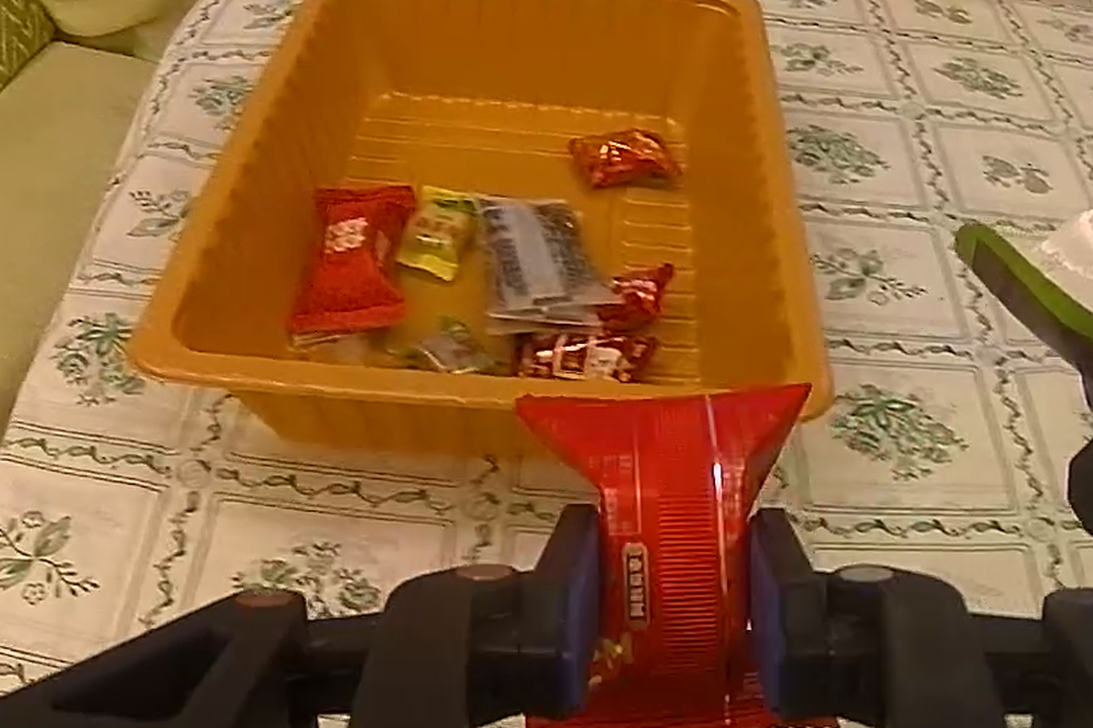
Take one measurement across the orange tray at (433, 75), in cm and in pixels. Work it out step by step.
Real size ≈ 21.6 cm
Edge pixels: (202, 193), (802, 229)
Apparent size = √((802 − 202)² + (229 − 193)²) = 601 px
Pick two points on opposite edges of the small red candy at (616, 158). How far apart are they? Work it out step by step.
Real size ≈ 4.5 cm
Edge pixels: (576, 162), (672, 153)
Apparent size = √((672 − 576)² + (162 − 153)²) = 96 px
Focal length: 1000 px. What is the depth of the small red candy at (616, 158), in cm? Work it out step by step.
Distance from the camera = focal length × real size ÷ apparent size = 1000 × 4.5 ÷ 96 = 46.9 cm
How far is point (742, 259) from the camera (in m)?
0.38
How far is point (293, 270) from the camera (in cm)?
37.9
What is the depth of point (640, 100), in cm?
50.3
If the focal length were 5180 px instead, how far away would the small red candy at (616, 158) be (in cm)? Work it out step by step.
Distance from the camera = focal length × real size ÷ apparent size = 5180 × 4.5 ÷ 96 = 242.8 cm
